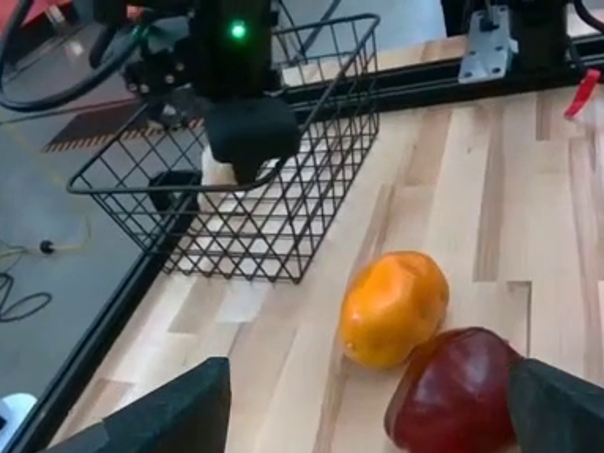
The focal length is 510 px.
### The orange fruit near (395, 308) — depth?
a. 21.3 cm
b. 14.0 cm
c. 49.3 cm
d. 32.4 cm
d

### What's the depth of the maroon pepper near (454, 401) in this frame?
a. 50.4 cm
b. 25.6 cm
b

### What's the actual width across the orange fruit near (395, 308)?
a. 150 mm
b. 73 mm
b

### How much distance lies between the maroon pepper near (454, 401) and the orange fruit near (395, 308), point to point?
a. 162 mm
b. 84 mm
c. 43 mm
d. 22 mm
b

